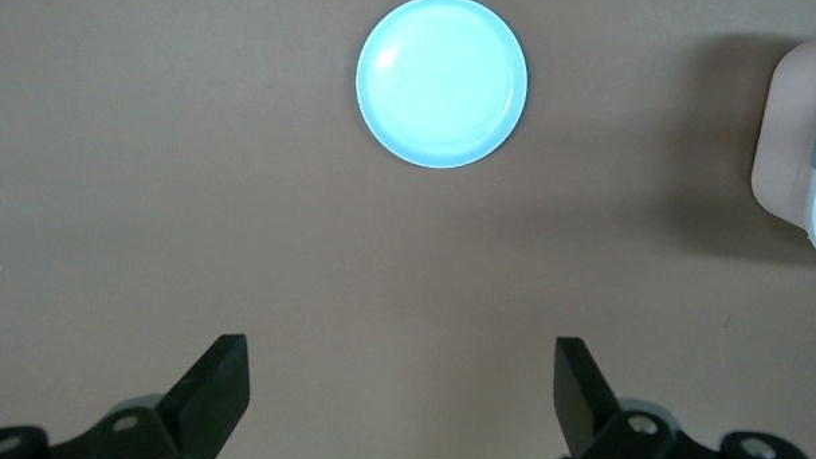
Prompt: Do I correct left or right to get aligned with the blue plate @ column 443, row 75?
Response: right

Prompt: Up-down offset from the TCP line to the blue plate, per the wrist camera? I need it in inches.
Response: up: 5.1

